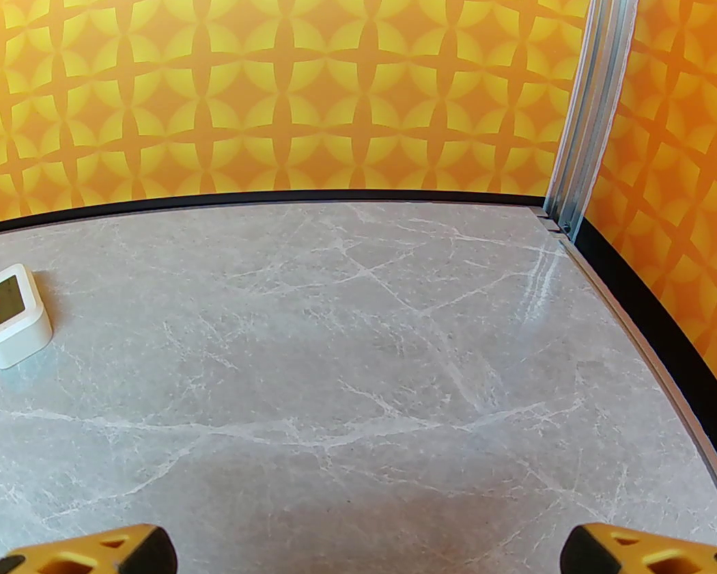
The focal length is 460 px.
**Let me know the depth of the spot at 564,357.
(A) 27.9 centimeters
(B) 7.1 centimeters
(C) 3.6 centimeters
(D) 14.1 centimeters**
(A)

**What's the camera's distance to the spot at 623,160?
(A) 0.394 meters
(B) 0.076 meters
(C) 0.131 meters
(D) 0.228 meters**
(A)

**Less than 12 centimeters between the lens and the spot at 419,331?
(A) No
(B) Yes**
(A)

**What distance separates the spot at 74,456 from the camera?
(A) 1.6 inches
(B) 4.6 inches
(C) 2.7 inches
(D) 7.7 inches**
(D)

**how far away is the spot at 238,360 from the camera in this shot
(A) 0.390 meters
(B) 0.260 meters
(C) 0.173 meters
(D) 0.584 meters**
(B)

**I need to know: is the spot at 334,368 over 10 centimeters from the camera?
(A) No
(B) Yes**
(B)

